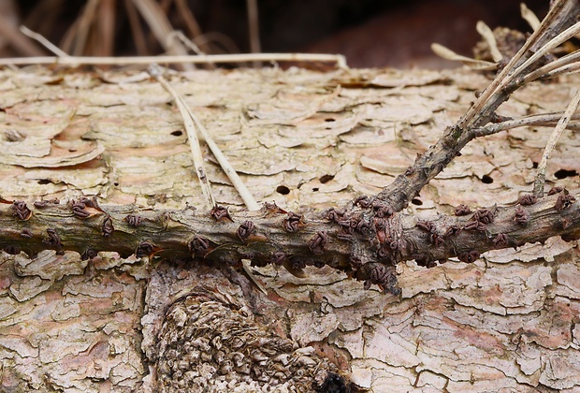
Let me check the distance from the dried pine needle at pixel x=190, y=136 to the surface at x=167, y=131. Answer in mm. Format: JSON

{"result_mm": 9}

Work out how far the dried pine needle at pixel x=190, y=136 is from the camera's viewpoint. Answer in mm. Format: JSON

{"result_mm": 207}

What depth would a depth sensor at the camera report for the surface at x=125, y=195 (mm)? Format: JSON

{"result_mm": 195}

